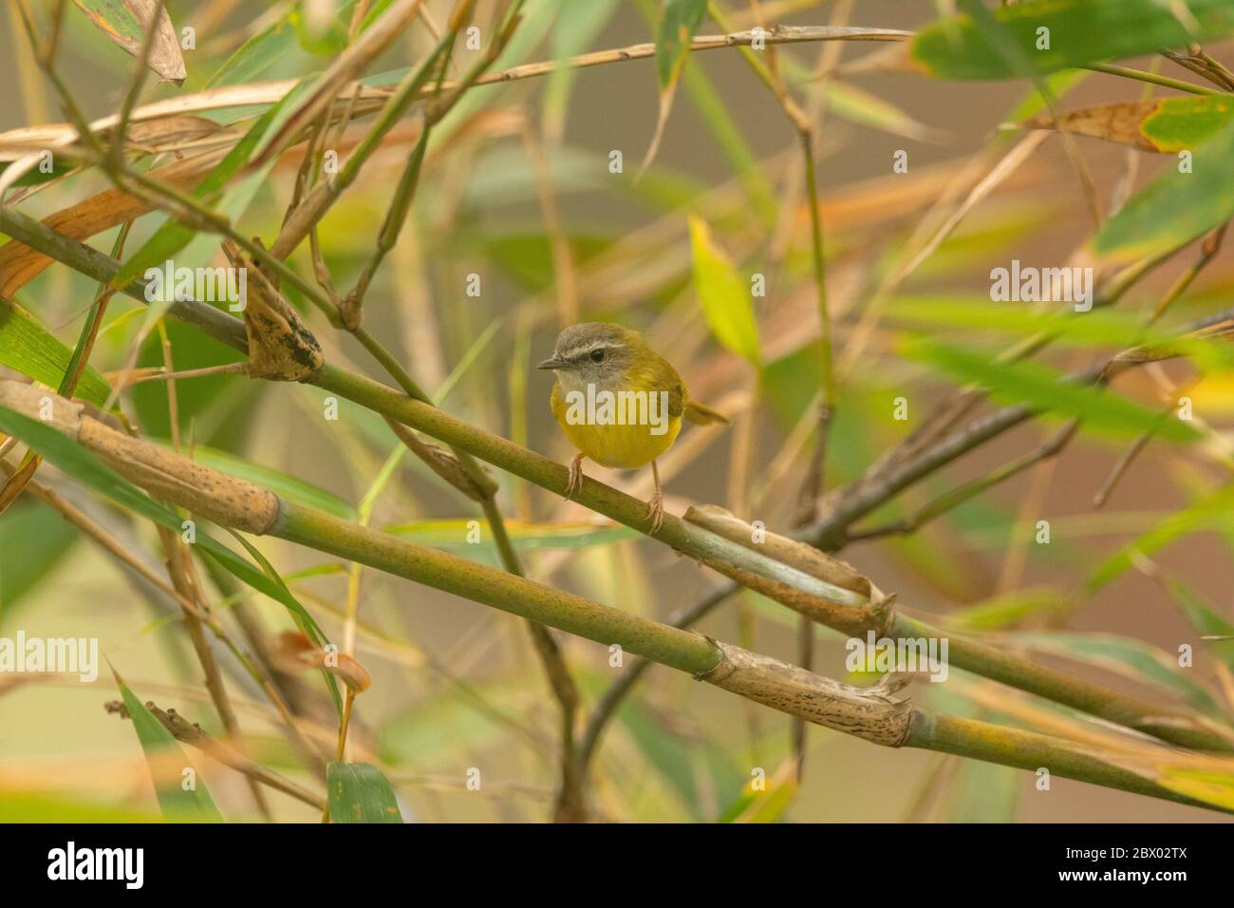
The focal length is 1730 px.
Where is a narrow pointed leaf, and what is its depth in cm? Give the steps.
Location: (723, 295)
Edges: (690, 217), (754, 365)
Apparent span = √((754 − 690)² + (365 − 217)²) = 161 px
Physical span ≈ 5.7 cm
Depth = focal length × physical span ÷ apparent span = 1730 × 5.7 ÷ 161 = 61.2 cm
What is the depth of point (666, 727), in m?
0.714
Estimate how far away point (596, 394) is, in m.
0.715
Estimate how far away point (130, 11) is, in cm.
46.9
